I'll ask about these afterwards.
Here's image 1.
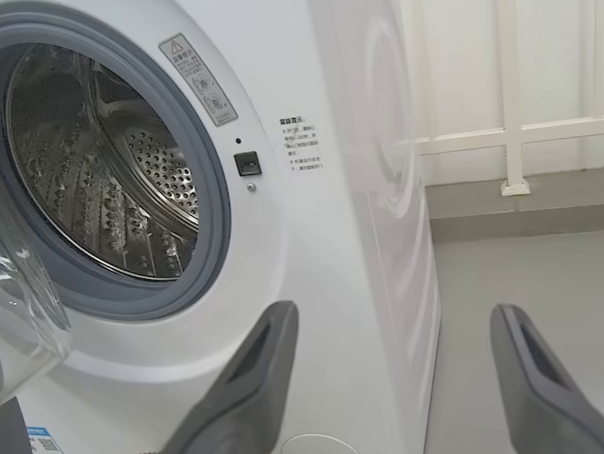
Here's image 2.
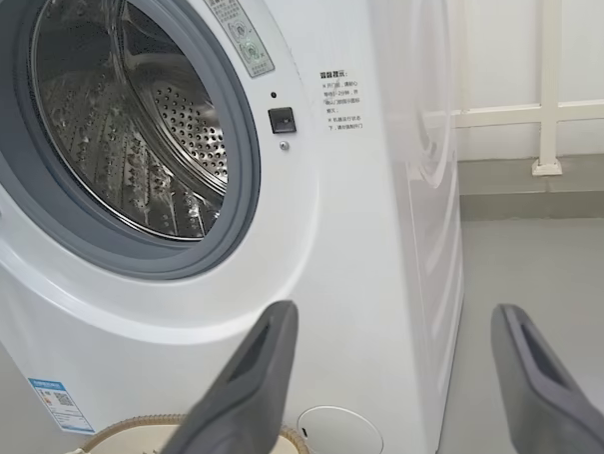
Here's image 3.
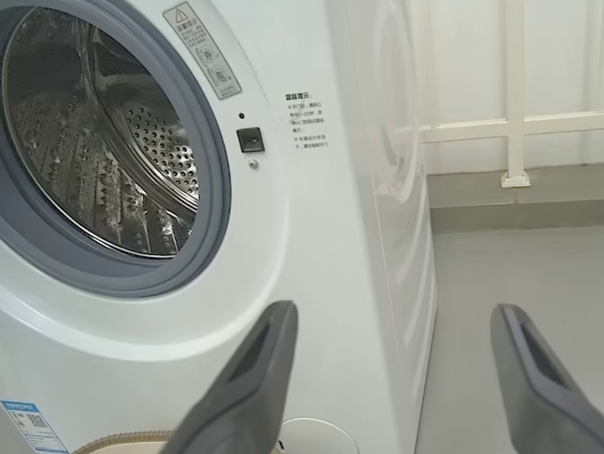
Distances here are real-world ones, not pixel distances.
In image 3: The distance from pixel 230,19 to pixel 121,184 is three hundred eighty-six millimetres.
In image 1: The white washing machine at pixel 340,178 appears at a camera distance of four hundred fourteen millimetres.
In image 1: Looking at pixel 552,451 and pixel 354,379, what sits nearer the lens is pixel 552,451.
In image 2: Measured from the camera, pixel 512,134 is one thousand one hundred thirty-four millimetres away.
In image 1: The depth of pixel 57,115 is six hundred eighty-nine millimetres.
